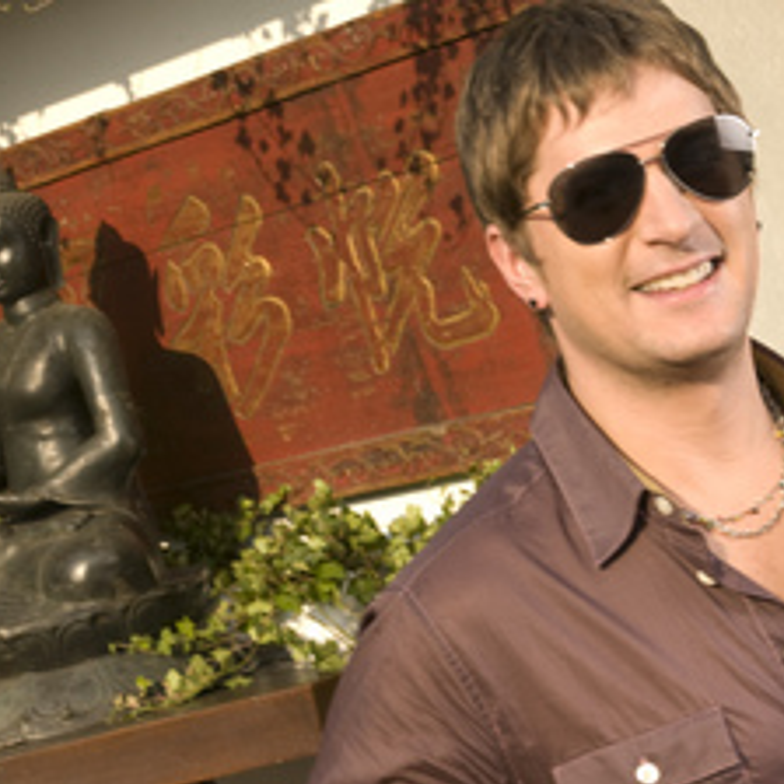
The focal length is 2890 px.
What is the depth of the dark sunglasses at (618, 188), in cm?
177.5
